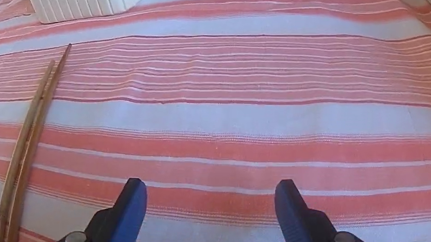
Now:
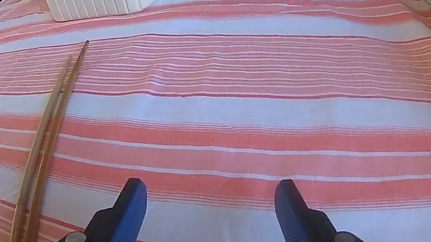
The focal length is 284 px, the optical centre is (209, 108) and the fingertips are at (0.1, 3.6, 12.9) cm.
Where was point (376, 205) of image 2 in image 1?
[367, 221]
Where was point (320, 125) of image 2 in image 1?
[307, 133]
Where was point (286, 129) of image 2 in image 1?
[270, 138]
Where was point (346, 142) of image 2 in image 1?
[335, 151]
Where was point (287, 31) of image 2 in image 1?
[275, 30]
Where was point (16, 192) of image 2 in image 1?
out of view
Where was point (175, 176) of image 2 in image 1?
[153, 189]
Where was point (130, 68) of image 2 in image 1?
[111, 72]
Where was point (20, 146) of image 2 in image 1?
[2, 155]
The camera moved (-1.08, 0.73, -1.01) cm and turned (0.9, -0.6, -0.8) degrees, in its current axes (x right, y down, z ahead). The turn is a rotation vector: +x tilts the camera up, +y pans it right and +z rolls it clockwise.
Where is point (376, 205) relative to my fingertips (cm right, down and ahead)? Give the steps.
Match in image 1: (367, 221)
Lens distortion: too large to triangulate
Estimated depth ≈ 12.5 cm
Right of the camera ≈ 8.9 cm
Down from the camera ≈ 5.2 cm
From the fingertips = (right, down, depth) - fingertips = (8.9, 5.2, 12.5) - (0.1, 3.6, 12.9) = (8.8, 1.6, -0.4) cm
Would closing now pinch that exact spot? no
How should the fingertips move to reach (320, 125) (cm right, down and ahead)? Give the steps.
Match in image 1: (307, 133)
Lens distortion: small
Without the rotation = (307, 133) rotated by (-0.9, 0.6, 0.8) degrees = (310, 139)
Disparity in y = 139 - 125 = 14 px
Pixels from centre = 139 - 108 = 31 px
Depth = (focal length * move down - pixels from centre * move ahead) / disparity = (284 * 0.73 - 31 * (-1.01)) / 14 = (207.32 - (-31.31)) / 14 = 238.63 / 14 = 17.0 cm
Right of the camera ≈ 7.0 cm
Down from the camera ≈ 1.1 cm
From the fingertips = (right, down, depth) - fingertips = (7.0, 1.1, 17.0) - (0.1, 3.6, 12.9) = (6.9, -2.5, 4.1) cm
Would closing now pinch that exact spot? no
